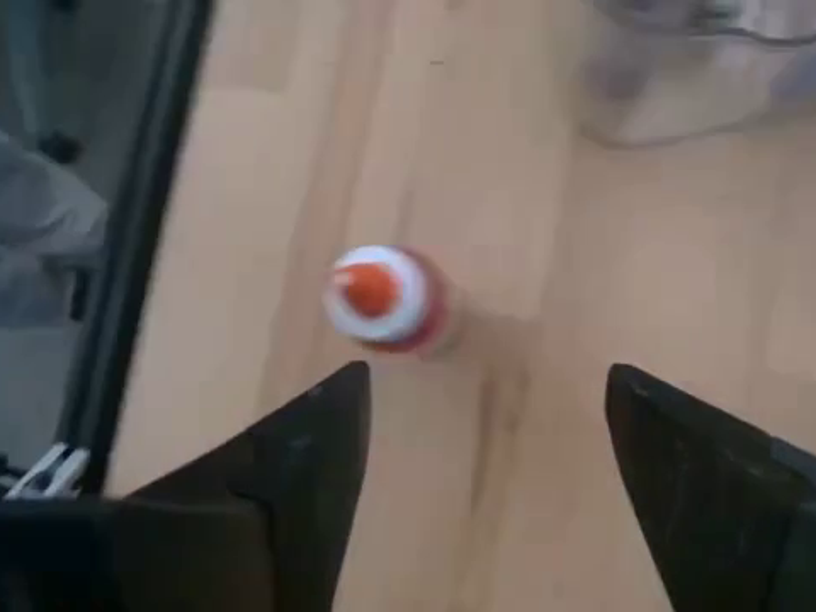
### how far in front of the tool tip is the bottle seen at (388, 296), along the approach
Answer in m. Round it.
Roughly 0.05 metres

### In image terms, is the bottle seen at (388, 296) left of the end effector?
Yes

